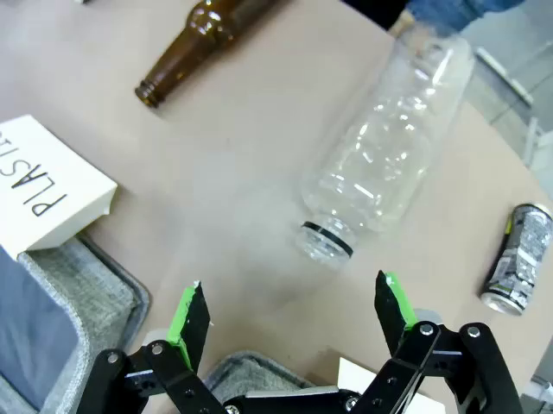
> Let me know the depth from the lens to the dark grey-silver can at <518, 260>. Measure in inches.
9.4
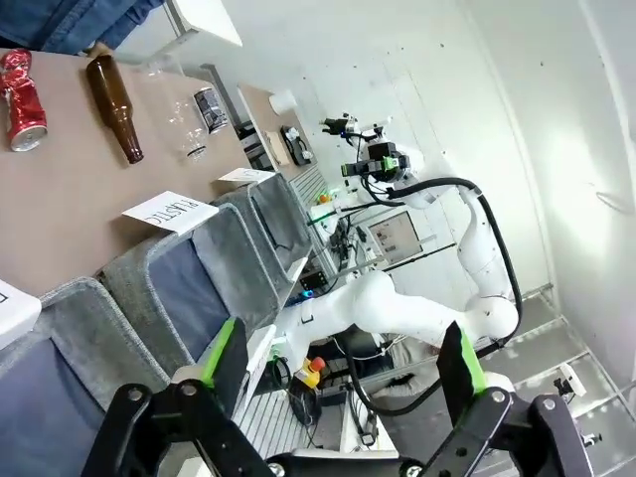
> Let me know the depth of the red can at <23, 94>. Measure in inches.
11.7
